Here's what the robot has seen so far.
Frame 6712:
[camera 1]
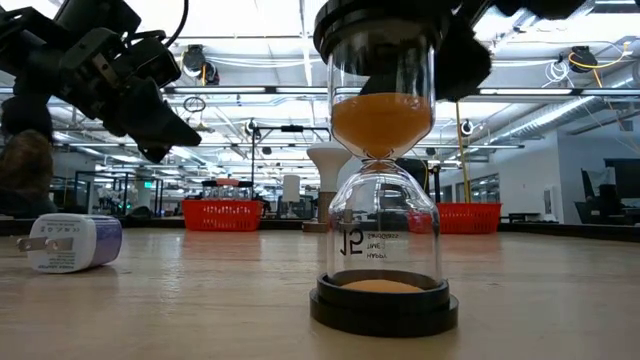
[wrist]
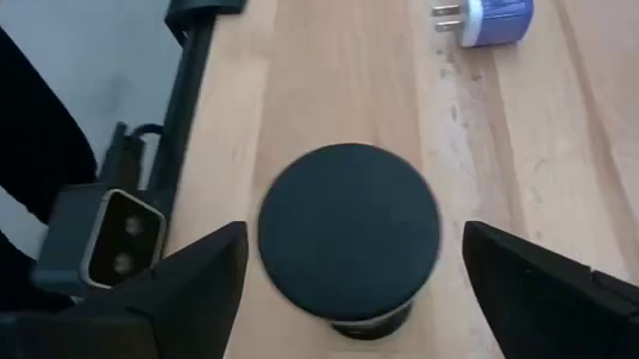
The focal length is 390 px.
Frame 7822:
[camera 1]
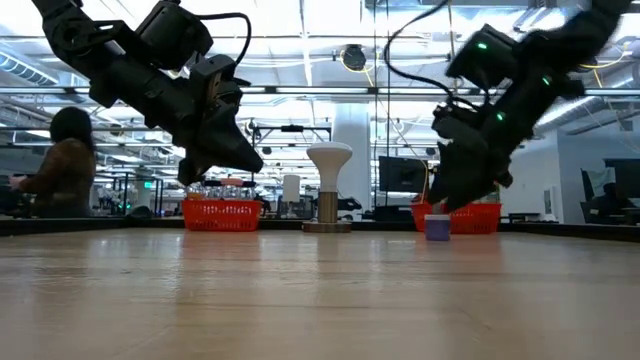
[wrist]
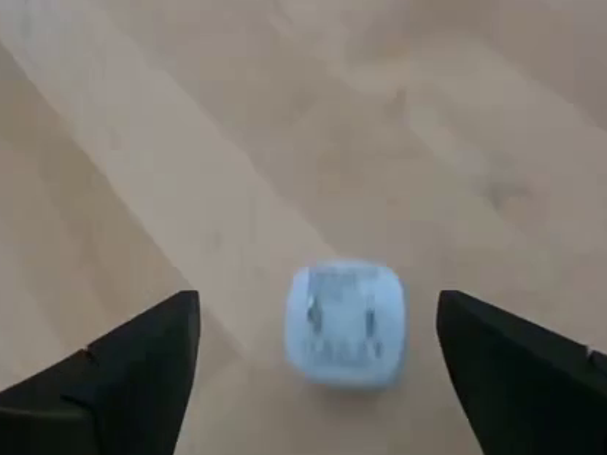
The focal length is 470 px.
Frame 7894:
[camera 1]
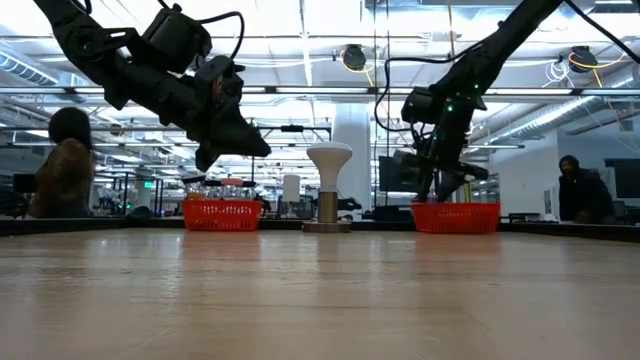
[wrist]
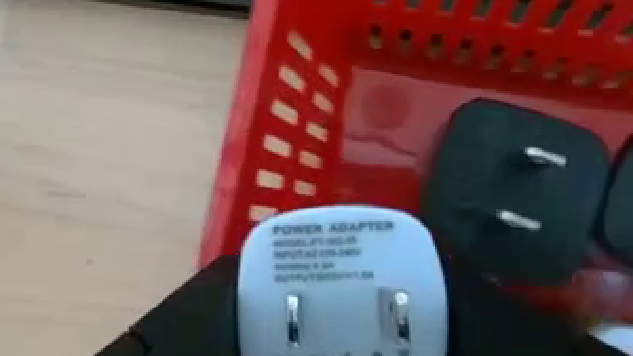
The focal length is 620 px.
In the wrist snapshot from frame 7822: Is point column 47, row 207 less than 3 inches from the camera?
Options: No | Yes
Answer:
No
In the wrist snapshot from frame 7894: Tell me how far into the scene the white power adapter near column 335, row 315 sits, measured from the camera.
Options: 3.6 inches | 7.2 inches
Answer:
3.6 inches
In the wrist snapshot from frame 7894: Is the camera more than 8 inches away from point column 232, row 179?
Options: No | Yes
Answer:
No
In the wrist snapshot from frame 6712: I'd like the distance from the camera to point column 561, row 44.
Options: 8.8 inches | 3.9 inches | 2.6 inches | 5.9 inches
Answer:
8.8 inches
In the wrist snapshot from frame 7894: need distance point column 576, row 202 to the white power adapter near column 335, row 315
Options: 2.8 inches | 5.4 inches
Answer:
2.8 inches
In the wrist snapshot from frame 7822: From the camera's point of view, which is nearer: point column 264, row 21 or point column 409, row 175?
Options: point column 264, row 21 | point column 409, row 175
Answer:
point column 409, row 175
